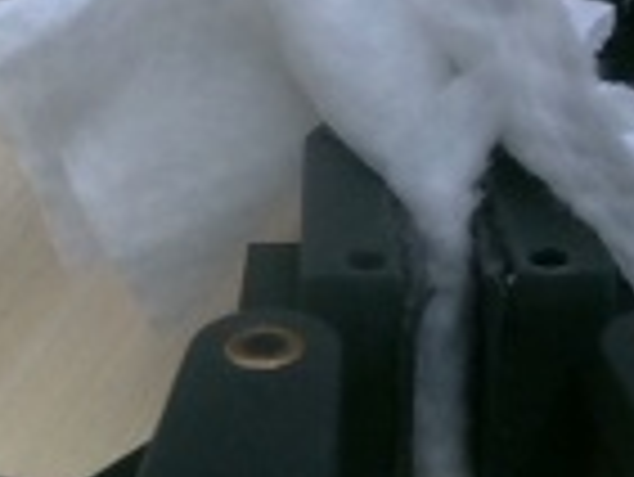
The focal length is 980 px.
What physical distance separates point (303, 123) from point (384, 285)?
1.31 inches

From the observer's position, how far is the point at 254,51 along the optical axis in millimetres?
99

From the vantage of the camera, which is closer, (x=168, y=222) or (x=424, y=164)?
(x=424, y=164)

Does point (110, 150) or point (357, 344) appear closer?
point (357, 344)

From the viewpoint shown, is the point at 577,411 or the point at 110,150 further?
the point at 110,150

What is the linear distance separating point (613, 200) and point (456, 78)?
18 mm

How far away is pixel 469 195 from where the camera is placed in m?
0.090

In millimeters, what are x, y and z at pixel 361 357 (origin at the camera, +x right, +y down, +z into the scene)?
(4, 9, 79)

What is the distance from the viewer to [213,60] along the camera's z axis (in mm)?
100

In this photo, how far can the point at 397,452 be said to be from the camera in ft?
0.268

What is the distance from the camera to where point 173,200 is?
11.2 centimetres

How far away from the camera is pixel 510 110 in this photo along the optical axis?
8.9cm

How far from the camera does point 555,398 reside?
7.9cm

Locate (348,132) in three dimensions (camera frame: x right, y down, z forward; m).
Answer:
(0.003, -0.010, 0.095)

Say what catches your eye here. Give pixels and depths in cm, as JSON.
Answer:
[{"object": "white wipe", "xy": [200, 20], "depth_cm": 9.7}]

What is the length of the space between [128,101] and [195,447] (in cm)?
5.2

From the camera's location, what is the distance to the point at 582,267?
3.00 inches
